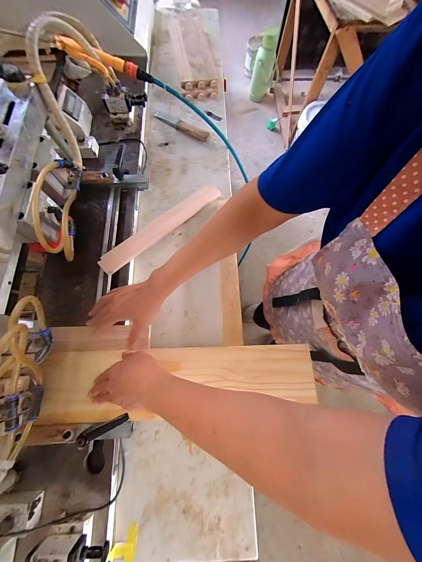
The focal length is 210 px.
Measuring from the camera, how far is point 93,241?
0.497 metres

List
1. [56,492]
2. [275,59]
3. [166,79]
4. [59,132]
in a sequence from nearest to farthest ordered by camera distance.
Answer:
[56,492] → [59,132] → [166,79] → [275,59]

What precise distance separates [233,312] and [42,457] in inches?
16.73

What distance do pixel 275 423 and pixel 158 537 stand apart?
380 millimetres

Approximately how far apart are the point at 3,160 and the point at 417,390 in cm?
63.5

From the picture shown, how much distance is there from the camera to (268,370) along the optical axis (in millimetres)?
414

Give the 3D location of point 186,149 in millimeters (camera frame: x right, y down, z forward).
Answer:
(-71, -384, 603)

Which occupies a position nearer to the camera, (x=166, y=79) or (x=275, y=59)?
(x=166, y=79)

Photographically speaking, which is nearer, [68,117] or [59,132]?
[59,132]

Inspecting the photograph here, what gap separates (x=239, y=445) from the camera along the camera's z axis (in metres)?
0.199

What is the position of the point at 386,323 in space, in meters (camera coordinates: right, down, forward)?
(0.157, 0.037, 0.192)

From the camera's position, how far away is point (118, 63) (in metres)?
0.482

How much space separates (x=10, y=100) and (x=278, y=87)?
8.019 ft

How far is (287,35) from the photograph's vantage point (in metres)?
1.657

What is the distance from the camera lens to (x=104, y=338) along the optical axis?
417 millimetres

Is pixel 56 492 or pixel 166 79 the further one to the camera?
pixel 166 79

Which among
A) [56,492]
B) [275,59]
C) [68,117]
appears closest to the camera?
[56,492]

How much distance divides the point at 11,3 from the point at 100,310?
1.007 meters

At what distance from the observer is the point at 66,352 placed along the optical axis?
408 mm

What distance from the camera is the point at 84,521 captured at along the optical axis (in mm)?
344

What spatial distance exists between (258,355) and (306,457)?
0.246m

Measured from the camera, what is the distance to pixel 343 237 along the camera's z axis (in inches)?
9.31

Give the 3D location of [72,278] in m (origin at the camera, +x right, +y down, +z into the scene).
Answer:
(-0.304, -0.007, 0.463)
